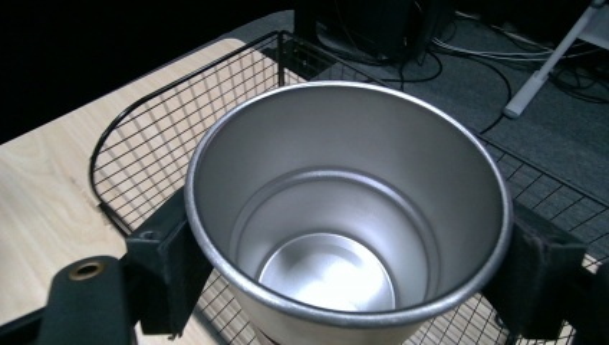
Need to know the nearer one: the steel cup at x=345, y=216 or point x=384, y=59.
steel cup at x=345, y=216
Give the depth of point x=262, y=201 relative to the camera. Give it in millimetres. Leave out the unit.
107
distance from point x=490, y=209 to point x=377, y=181? Give it in millimetres. Leave out the unit.
44
Relative to the camera, is point x=150, y=285 farther off than point x=377, y=181?
Nope
Checking: how far is point x=477, y=194 from my camera right now? Give it in millimetres. Leave out the unit.
76
Who's closer to the camera, point x=490, y=209 or point x=579, y=23?
point x=490, y=209
What is the true 3D distance from point x=262, y=201 to the steel cup at x=345, y=216? Give it in millimetres. Leave out the unit.
34
